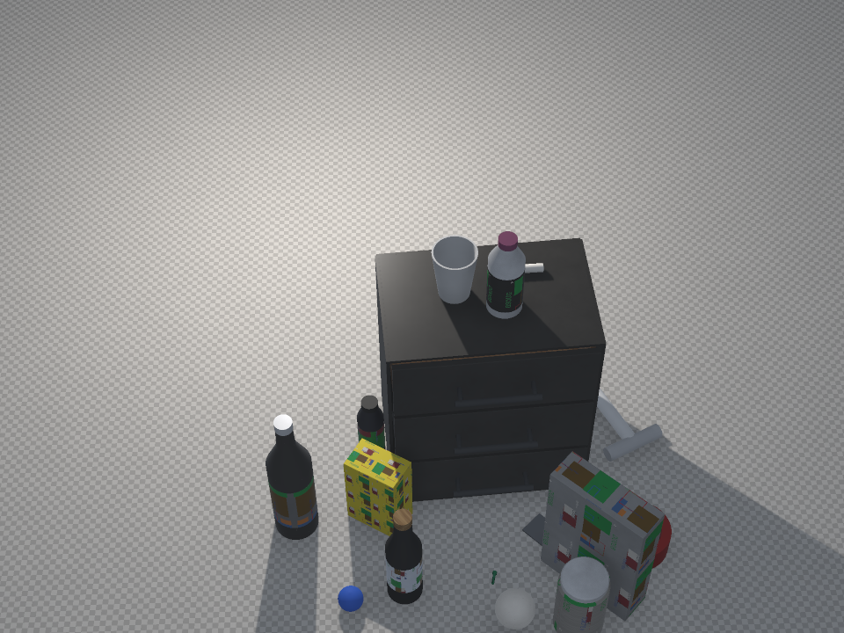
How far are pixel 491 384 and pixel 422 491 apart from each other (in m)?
0.316

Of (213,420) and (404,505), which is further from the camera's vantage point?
(213,420)

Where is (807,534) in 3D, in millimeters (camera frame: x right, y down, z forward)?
(666, 378, 2480)

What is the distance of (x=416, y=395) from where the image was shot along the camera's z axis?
2273 millimetres

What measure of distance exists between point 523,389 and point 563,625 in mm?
390

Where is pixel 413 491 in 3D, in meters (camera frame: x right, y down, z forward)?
(-0.015, 0.305, 2.494)

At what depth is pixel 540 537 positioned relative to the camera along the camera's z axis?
8.127 ft

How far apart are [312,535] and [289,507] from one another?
11.0 centimetres

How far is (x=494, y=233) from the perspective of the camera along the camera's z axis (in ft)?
9.610

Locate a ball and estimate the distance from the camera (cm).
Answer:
[350, 598], 236.5 cm

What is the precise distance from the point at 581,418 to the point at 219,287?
2.774 ft

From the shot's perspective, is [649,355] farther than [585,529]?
Yes

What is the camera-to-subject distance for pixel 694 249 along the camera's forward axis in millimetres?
2898

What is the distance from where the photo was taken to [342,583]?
242.8 centimetres

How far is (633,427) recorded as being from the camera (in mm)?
2624

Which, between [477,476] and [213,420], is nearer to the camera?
[477,476]

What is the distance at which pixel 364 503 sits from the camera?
2.445 m

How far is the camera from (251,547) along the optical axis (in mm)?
2473
